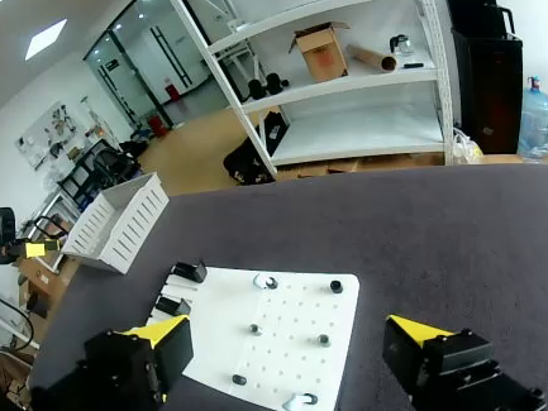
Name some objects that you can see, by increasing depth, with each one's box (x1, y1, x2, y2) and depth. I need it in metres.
- black plastic clip: [154, 296, 191, 317], 0.331 m
- black plastic clip: [171, 261, 208, 283], 0.346 m
- white plastic basket: [62, 173, 168, 274], 0.438 m
- cardboard box: [290, 21, 349, 82], 1.036 m
- brown cardboard tube: [347, 44, 396, 72], 1.060 m
- white metal shelf: [242, 57, 438, 114], 1.122 m
- white metal shelf: [272, 105, 444, 166], 1.414 m

